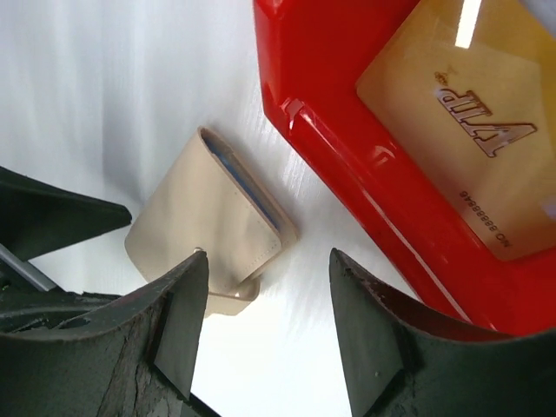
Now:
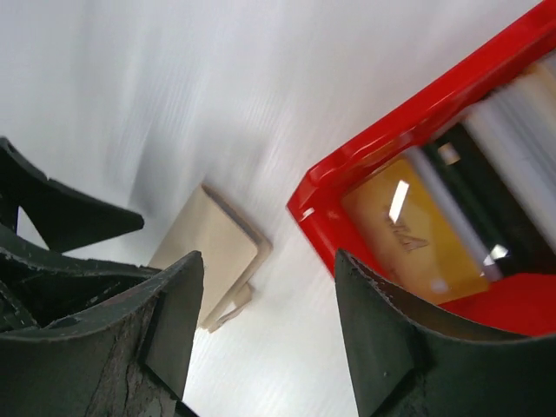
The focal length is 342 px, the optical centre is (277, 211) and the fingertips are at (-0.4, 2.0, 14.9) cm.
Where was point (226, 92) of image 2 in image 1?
out of view
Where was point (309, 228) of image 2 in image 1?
[307, 144]
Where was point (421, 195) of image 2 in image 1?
[514, 24]
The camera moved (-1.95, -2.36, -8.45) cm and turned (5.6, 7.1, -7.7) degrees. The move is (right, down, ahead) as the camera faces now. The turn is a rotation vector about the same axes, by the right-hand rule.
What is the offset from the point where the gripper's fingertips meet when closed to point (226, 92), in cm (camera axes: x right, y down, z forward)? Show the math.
Match in image 1: out of view, so can't triangulate
Depth by eye: about 26.2 cm
Right of the camera = (x - centre x) * depth / focal length = (226 - 277) * 26.2 / 342 = -3.9 cm
Down from the camera = (y - centre y) * depth / focal length = (92 - 211) * 26.2 / 342 = -9.1 cm
From the fingertips = (right, down, depth) - fingertips = (-3.9, -9.1, 26.2) - (-0.4, 2.0, 14.9) = (-3.5, -11.1, 11.3) cm
Between the fingers? no
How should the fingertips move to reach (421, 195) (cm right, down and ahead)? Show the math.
Match in image 1: (514, 24)
Lens distortion: small
Without the rotation = (514, 24) rotated by (-5.6, -7.1, 7.7) degrees = (466, 104)
Disparity in y = 104 - 195 = -91 px
Pixels from centre = 104 - 211 = -107 px
Depth = (focal length * move down - pixels from centre * move ahead) / disparity = (342 * (-2.36) - (-107) * (-8.45)) / (-91) = (-807.12 - 904.15) / (-91) = -1711.27 / (-91) = 18.8 cm
Right of the camera = (x - centre x) * depth / focal length = (421 - 277) * 18.8 / 342 = 7.9 cm
Down from the camera = (y - centre y) * depth / focal length = (195 - 211) * 18.8 / 342 = -0.9 cm
From the fingertips = (right, down, depth) - fingertips = (7.9, -0.9, 18.8) - (-0.4, 2.0, 14.9) = (8.3, -2.9, 3.9) cm
Between the fingers? no
